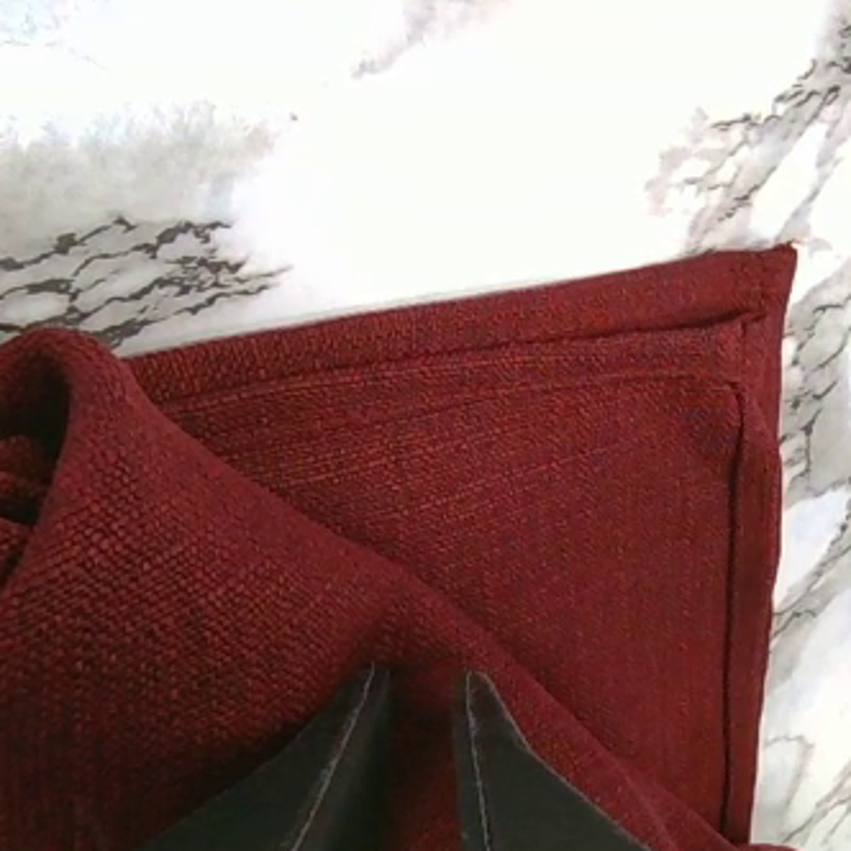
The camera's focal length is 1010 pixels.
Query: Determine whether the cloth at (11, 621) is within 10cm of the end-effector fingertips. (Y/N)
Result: Y
